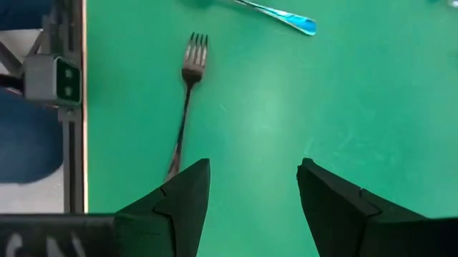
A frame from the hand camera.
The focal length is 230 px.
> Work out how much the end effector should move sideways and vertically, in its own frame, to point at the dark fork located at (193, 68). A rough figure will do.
Left: 2 inches; up: 1 inch.
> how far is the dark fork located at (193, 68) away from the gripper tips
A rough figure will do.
8 inches.
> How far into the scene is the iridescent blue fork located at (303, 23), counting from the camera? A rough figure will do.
12 inches.
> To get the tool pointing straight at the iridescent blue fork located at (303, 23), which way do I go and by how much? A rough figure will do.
Right: 3 inches; up: 3 inches.
